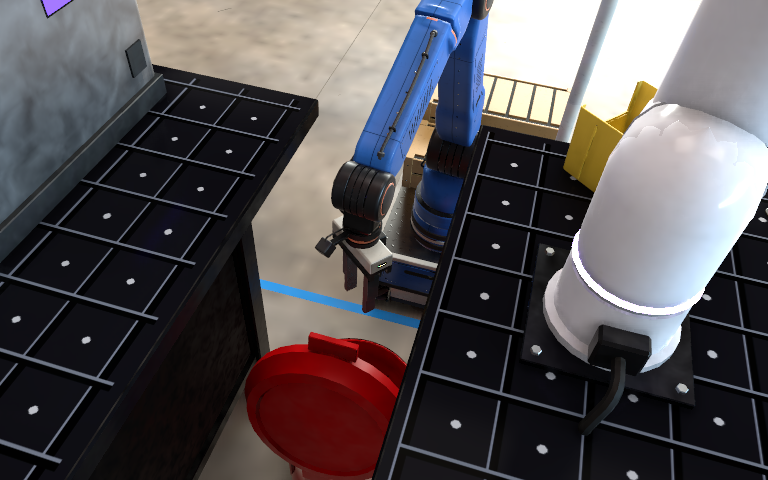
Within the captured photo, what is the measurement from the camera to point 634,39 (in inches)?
135.91

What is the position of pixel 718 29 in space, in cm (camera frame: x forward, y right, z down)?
(57.1, 31.0, -19.5)

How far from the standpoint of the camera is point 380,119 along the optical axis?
40.06 inches

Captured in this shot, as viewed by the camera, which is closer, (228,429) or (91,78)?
(91,78)

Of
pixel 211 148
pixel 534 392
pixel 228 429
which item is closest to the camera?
pixel 534 392

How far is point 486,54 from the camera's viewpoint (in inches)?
128.03

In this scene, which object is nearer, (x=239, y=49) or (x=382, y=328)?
(x=382, y=328)

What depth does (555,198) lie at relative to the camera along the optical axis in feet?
3.237

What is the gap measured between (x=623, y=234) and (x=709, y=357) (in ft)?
0.905

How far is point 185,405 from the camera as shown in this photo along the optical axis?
135.0cm

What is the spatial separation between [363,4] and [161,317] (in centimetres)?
314.5

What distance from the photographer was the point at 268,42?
10.556 ft

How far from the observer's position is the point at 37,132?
85.7 centimetres

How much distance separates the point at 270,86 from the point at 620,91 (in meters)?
1.724

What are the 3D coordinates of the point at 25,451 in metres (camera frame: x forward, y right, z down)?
(0.660, -0.384, 0.226)

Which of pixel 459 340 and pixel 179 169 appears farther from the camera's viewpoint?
pixel 179 169

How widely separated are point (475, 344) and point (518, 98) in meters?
1.549

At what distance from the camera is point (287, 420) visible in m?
1.171

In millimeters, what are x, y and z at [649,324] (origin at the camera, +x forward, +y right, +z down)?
(702, 302, 96)

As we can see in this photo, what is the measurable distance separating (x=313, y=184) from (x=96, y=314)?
5.643 ft

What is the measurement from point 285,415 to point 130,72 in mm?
668

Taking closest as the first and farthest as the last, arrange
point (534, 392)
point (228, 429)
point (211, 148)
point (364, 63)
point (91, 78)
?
point (534, 392)
point (91, 78)
point (211, 148)
point (228, 429)
point (364, 63)

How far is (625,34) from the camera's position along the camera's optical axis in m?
3.487
